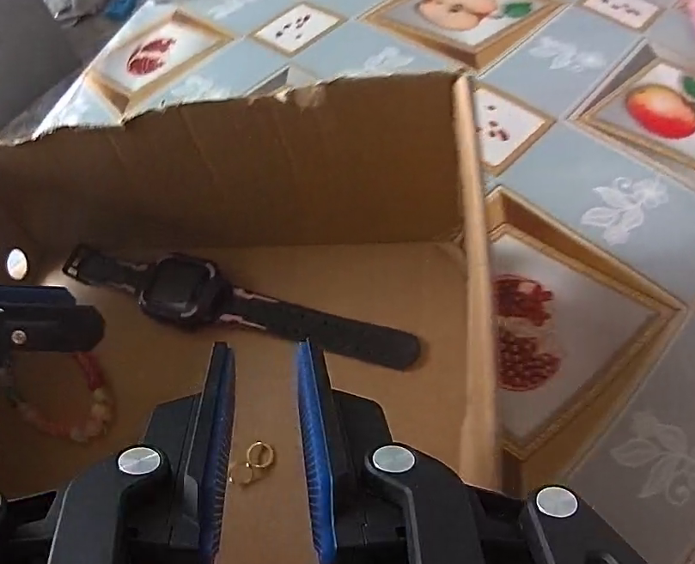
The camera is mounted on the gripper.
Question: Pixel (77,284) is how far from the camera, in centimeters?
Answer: 31.7 cm

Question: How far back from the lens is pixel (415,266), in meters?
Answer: 0.282 m

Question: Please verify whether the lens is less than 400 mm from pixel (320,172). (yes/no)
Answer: yes

